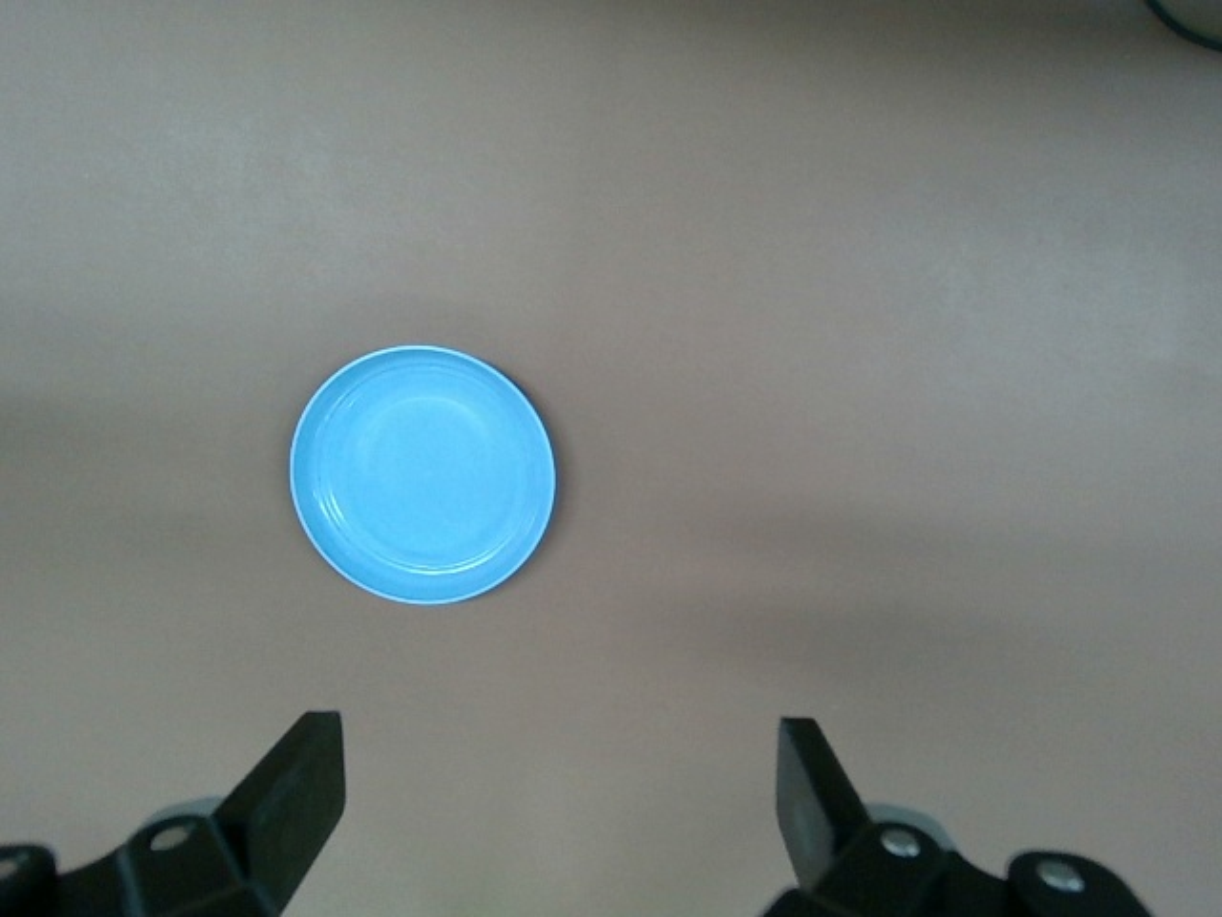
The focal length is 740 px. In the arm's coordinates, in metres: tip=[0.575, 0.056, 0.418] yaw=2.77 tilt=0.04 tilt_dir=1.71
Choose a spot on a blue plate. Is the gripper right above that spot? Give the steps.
Blue plate: pixel (422, 467)
Spot straight below the gripper: (584, 455)
Error right in the image ≈ -0.125 m
Error up in the image ≈ -0.007 m
Image right, in the arm's axes = (cos(yaw), sin(yaw)) = (cos(2.77), sin(2.77)) = (-0.932, 0.363)
Image up, in the arm's axes = (-sin(yaw), cos(yaw)) = (-0.363, -0.932)
Move = error right × image right + error up × image up = -0.125 × (-0.932, 0.363) + (-0.007) × (-0.363, -0.932) = (0.119, -0.039) m
Goal = tip + move = (0.575, 0.056) + (0.119, -0.039) = (0.694, 0.017) m
Length of the move = √(0.119² + (-0.039)²) = 0.125 m
Lined up (within 0.02 m)? 0.125 ≥ 0.02, so no
